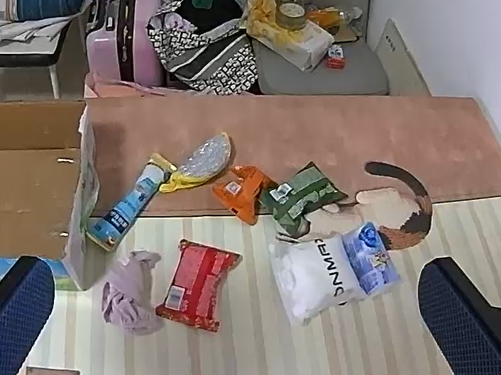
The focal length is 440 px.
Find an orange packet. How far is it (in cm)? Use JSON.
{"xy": [242, 191], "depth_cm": 61.8}
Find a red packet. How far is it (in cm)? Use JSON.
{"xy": [201, 286], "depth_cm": 53.3}
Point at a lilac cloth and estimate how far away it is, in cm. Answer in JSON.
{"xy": [129, 291], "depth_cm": 50.8}
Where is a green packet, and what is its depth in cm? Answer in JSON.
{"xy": [304, 196], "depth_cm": 62.3}
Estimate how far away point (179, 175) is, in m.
0.634
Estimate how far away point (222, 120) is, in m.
0.748
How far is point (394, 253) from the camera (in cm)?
61.8
